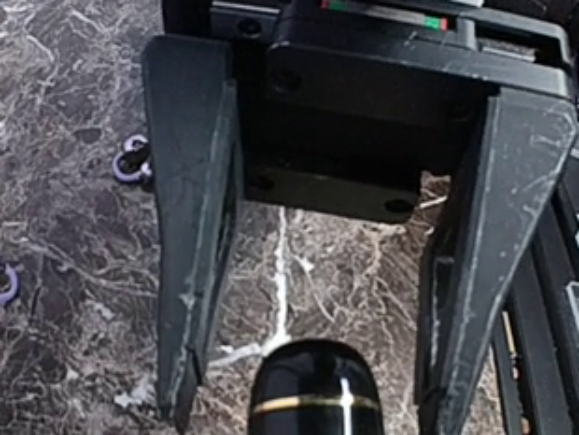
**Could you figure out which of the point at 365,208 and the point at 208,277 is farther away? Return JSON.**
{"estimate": "point at 365,208"}

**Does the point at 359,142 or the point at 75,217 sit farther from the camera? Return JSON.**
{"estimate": "point at 75,217"}

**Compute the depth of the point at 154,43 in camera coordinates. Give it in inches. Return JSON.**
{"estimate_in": 5.3}

